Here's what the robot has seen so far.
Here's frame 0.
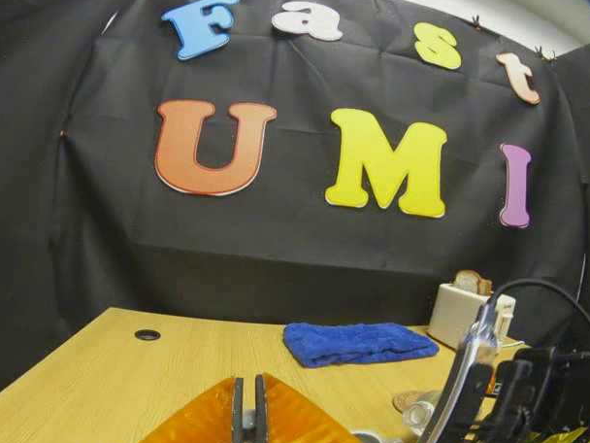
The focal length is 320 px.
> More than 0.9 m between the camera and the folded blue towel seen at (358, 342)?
no
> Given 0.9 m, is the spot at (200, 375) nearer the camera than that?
yes
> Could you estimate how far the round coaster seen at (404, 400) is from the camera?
0.386 m
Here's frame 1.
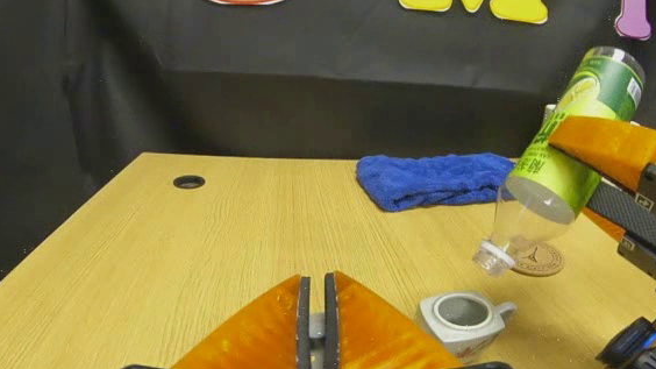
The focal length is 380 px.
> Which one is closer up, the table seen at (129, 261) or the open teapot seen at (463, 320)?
the open teapot
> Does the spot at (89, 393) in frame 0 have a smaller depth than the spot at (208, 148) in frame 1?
yes
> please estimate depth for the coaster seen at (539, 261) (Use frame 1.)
0.391 m
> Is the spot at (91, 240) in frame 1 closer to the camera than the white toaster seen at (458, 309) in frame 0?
yes
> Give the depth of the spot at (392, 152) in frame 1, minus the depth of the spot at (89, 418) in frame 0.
0.514 m
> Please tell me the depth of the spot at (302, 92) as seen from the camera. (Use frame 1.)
0.688 m
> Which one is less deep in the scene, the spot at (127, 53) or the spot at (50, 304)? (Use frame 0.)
the spot at (50, 304)
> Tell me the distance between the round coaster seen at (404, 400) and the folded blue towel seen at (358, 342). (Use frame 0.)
0.212 m
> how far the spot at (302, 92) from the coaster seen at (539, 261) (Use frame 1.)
0.527 m
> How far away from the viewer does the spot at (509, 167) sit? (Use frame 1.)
0.621 m
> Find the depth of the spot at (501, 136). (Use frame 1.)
0.737 m
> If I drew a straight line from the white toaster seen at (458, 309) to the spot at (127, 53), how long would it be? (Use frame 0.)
1.216 m
